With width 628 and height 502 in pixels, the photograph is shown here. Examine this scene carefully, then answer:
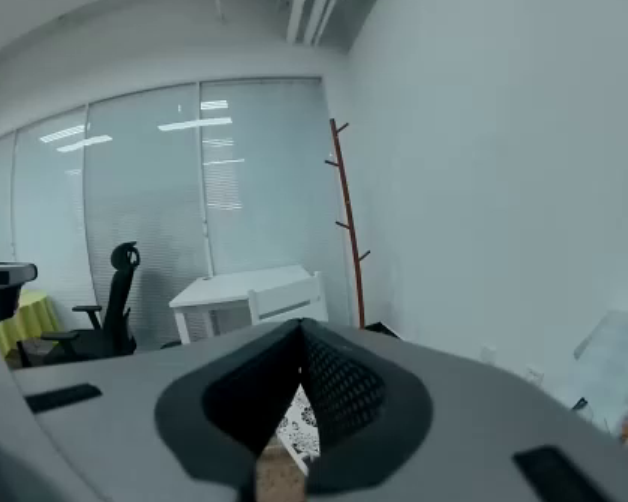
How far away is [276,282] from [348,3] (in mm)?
2419

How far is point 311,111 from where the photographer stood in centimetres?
162.3

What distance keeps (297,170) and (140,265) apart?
4.738 feet

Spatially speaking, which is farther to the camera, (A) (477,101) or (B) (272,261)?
(B) (272,261)

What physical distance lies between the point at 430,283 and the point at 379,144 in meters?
1.021

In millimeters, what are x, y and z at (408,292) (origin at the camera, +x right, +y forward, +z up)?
(651, 1539, -304)

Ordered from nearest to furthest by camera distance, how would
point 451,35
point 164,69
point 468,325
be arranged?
1. point 451,35
2. point 468,325
3. point 164,69

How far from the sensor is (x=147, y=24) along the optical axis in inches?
43.43

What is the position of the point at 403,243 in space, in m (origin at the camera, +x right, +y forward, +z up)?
(0.610, 1.497, 0.038)

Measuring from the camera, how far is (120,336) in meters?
1.134

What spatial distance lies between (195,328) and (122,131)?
5.519 feet

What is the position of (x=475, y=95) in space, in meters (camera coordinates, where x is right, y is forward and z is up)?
(0.707, 0.703, 0.625)

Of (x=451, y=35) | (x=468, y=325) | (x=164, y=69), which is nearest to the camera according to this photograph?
(x=451, y=35)

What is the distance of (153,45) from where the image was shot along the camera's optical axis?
1180 millimetres

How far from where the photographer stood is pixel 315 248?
5.926 feet

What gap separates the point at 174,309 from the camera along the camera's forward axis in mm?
1076

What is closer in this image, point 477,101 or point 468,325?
point 477,101

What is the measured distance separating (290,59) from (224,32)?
2.162ft

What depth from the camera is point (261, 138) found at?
157.1 centimetres

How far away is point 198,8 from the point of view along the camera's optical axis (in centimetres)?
117.7

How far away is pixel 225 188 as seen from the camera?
156.7 centimetres

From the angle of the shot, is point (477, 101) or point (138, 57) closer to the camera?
point (477, 101)

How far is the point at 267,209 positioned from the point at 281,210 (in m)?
0.104
